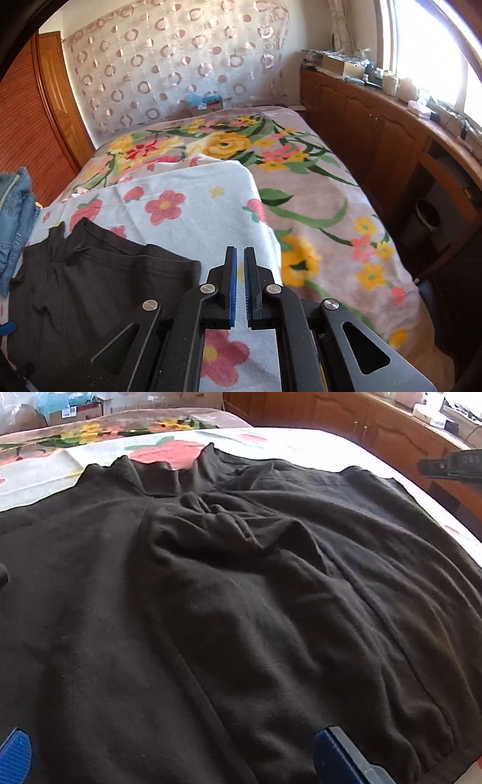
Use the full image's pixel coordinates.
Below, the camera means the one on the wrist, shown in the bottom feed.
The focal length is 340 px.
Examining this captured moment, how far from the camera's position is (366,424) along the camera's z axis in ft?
4.193

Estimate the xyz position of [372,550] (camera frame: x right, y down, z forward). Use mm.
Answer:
(88, -27, 214)

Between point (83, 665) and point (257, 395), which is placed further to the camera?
point (257, 395)

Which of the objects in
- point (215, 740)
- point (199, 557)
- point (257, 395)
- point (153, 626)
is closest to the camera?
point (215, 740)

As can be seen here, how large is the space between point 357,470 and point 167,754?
303mm

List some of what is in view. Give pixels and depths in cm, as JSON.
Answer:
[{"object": "black knit pants", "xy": [178, 626], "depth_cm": 13.8}]

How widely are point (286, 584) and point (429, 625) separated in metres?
0.090

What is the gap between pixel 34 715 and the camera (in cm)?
10.1

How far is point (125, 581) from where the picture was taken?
6.01 inches

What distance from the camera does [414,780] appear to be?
0.359ft

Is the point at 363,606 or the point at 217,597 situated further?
the point at 363,606

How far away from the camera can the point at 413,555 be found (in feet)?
0.733

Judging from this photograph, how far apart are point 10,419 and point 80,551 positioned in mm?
1877

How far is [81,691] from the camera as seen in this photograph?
0.361ft

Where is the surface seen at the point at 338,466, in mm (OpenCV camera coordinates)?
(108, -130, 338)

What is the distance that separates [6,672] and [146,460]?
21.7cm

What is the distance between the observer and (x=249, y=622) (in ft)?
0.461

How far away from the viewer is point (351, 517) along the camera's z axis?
23.4 centimetres
